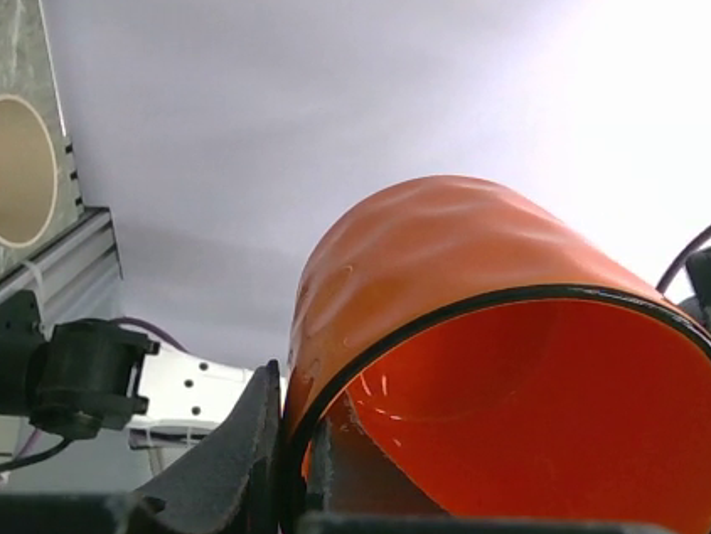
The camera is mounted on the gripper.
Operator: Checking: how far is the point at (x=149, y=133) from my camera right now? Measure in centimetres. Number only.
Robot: 73.2
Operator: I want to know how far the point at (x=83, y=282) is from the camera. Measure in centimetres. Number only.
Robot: 71.5
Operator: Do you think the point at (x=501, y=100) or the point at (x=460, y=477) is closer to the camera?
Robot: point at (x=460, y=477)
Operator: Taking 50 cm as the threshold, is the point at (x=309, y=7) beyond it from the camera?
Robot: Yes.
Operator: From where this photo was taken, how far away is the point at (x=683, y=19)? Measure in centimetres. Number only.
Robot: 65.0
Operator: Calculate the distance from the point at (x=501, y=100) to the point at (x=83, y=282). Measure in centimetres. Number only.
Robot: 48.6
